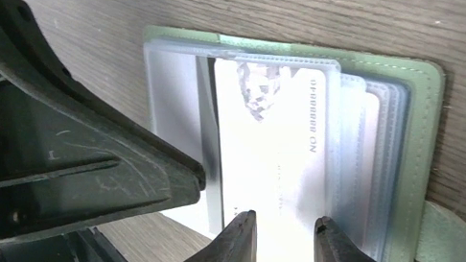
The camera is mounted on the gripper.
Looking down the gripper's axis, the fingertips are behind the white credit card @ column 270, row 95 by 4 centimeters.
